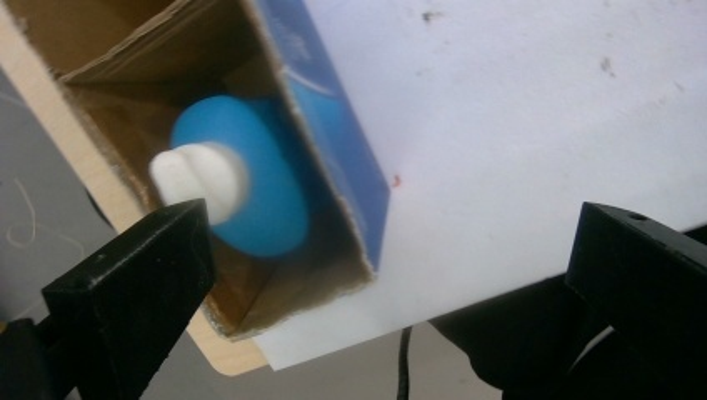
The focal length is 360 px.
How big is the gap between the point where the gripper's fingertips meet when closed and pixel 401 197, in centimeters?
22.2

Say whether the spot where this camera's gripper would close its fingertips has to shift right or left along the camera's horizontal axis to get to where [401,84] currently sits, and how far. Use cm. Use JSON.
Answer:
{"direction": "right", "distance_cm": 3.0}

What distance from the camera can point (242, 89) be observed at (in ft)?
1.03

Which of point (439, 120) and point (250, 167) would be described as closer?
point (250, 167)

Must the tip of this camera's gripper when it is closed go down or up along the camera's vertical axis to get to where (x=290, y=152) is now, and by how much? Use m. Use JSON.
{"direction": "up", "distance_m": 0.030}

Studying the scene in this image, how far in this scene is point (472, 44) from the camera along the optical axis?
0.29 meters

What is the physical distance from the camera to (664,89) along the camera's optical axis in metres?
0.28

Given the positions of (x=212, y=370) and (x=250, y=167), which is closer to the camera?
(x=250, y=167)

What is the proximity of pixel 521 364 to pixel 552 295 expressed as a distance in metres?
0.10

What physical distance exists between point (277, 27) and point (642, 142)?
0.991ft

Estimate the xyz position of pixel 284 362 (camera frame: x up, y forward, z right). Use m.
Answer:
(-0.183, 0.406, -0.078)

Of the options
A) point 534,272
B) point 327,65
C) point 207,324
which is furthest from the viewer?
point 207,324

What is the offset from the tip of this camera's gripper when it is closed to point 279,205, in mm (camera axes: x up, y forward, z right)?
(5, 51, -43)

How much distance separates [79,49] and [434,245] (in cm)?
29.4

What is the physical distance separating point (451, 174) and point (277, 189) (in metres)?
0.20

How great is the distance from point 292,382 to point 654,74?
1.30 meters

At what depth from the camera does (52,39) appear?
168 millimetres

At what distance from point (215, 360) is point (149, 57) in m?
0.38

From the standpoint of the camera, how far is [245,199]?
0.490 ft

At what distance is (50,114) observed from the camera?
0.37 m

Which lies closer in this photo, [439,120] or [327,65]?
[327,65]

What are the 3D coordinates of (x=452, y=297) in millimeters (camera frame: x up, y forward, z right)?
(-96, 358, 98)

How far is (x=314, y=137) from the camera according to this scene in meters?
0.16

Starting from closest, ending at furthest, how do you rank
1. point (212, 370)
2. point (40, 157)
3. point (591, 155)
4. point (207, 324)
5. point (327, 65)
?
point (327, 65) < point (591, 155) < point (207, 324) < point (40, 157) < point (212, 370)

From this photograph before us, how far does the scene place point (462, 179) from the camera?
321 mm

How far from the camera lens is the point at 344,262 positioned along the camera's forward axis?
209mm

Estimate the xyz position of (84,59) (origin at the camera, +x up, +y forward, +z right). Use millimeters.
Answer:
(71, 180, -135)
